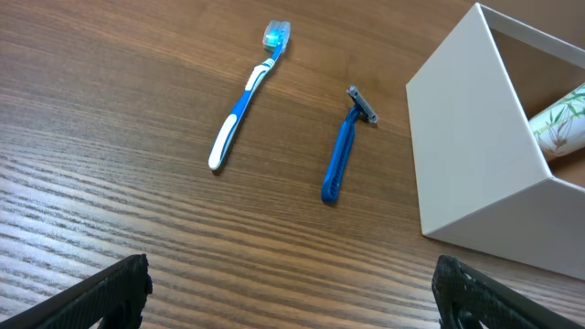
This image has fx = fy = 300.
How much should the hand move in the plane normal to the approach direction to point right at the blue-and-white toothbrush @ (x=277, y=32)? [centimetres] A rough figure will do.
left by 2 / up by 6
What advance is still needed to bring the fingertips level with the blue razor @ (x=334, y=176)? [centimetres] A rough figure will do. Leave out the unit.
13
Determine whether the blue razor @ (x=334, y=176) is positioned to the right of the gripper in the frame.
Yep.
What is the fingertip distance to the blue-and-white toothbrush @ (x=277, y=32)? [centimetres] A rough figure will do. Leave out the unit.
27
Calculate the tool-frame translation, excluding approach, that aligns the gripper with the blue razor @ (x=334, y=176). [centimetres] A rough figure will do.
right by 3 / down by 4
